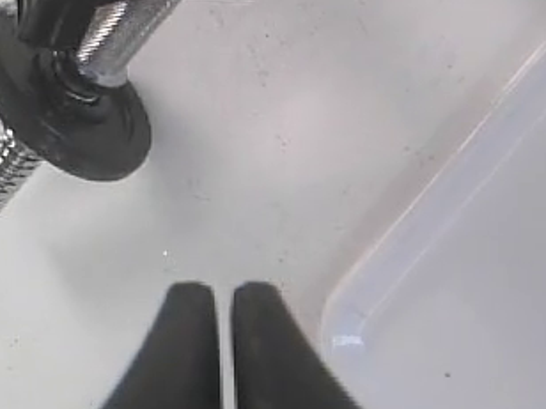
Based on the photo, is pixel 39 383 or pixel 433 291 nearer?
pixel 433 291

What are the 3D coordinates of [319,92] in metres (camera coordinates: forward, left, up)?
(0.381, -0.020, 0.049)

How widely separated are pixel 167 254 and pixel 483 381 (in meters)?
0.148

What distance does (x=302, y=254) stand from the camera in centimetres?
37.6

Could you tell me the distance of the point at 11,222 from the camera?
0.444 meters

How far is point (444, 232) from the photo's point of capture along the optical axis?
35.3cm

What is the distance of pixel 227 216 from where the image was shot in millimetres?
393

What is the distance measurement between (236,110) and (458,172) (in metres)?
0.104

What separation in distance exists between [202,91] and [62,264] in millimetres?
112

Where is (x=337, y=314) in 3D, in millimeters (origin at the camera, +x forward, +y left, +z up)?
(366, -26, -45)

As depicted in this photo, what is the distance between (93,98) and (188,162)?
62 millimetres

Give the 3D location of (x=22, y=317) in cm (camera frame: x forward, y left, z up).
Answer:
(43.5, 12.6, -5.7)

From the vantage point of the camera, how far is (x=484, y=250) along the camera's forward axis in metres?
0.346

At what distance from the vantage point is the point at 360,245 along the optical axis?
0.366 metres

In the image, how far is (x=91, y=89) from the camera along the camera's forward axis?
0.355m

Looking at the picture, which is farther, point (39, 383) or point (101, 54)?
point (39, 383)

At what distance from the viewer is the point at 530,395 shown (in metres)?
0.333

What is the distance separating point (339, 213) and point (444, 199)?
0.044m

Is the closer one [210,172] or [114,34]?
[114,34]

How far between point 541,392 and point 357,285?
0.079m

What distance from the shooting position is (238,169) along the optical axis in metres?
0.393
